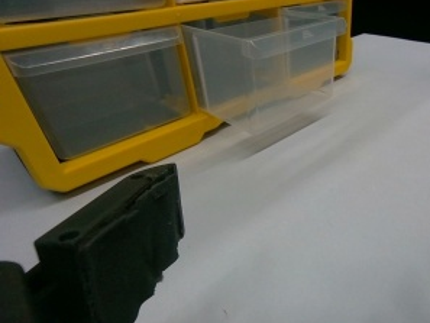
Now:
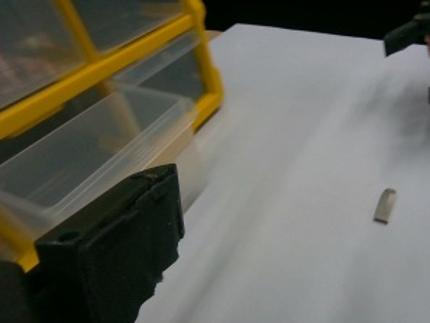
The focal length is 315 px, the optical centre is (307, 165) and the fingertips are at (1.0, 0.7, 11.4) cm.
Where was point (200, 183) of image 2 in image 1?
[322, 112]
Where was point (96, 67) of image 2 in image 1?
out of view
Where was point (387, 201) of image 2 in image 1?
out of view
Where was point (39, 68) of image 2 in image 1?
out of view
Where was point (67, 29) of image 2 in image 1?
out of view
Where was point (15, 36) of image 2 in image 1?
out of view
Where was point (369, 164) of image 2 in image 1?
out of view
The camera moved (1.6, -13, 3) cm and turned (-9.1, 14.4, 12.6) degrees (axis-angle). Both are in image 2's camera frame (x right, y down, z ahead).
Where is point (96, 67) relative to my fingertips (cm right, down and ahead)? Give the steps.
Same point in image 1: out of view, so can't triangulate
Depth by eye ≈ 24.8 cm
Right of the camera ≈ -16.8 cm
Down from the camera ≈ -7.8 cm
From the fingertips = (right, down, depth) − fingertips = (-16.8, -7.8, 24.8) − (1.0, 0.7, 11.4) = (-17.8, -8.5, 13.4) cm
If I closed now, would that point be between the fingertips? no
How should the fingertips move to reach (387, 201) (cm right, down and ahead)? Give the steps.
Same point in image 1: out of view, so can't triangulate
Depth by eye ≈ 28.9 cm
Right of the camera = (x − centre x) × depth / focal length = (387 − 307) × 28.9 / 315 = 7.3 cm
Down from the camera = (y − centre y) × depth / focal length = (201 − 165) × 28.9 / 315 = 3.3 cm
From the fingertips = (right, down, depth) − fingertips = (7.3, 3.3, 28.9) − (1.0, 0.7, 11.4) = (6.3, 2.6, 17.5) cm
If I closed now, would that point be between the fingertips? no
